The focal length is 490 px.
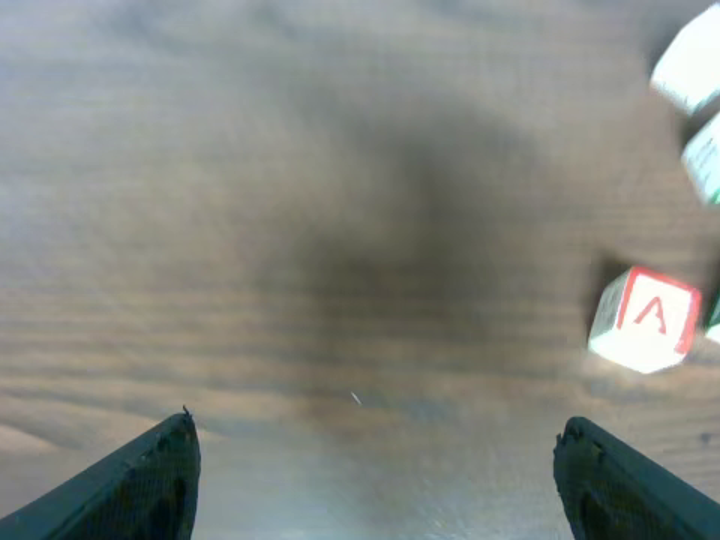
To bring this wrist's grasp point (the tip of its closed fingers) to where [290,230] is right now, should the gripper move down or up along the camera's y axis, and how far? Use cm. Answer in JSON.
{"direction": "up", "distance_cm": 5.5}

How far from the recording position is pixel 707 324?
22.2 cm

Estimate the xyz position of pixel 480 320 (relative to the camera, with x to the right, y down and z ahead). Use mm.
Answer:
(58, 24, 233)

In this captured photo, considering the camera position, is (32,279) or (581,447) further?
(32,279)

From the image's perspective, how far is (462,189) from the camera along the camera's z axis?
0.258 meters

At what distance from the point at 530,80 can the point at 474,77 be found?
3.2cm

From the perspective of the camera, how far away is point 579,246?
0.794 ft

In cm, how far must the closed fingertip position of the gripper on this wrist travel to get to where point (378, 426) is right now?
13.0

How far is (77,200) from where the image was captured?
0.274 metres

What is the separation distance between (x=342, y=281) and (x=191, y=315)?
77 millimetres

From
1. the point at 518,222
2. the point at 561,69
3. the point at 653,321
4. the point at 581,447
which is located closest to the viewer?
the point at 581,447

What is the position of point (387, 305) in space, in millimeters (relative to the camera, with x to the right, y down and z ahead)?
(14, 17, 239)

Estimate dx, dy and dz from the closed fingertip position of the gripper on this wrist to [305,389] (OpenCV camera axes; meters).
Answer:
(-0.028, 0.022, 0.133)

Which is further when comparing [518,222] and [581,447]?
[518,222]

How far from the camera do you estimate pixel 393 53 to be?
0.294 m

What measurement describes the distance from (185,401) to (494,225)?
0.572 feet

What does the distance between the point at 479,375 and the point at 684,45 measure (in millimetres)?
207

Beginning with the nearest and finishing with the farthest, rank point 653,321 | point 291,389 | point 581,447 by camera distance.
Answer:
point 581,447 < point 653,321 < point 291,389

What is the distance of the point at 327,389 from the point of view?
228mm

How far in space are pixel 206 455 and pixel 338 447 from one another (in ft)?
0.196

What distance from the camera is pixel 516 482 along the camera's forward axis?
0.679 feet

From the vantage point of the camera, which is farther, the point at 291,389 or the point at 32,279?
the point at 32,279

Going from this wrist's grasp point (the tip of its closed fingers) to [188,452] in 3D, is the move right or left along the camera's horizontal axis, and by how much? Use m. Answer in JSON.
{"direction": "left", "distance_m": 0.035}

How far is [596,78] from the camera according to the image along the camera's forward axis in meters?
0.277

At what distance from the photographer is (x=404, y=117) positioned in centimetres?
27.7

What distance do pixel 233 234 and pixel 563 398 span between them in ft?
0.595

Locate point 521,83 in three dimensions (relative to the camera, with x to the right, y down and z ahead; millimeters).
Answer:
(94, -109, 280)
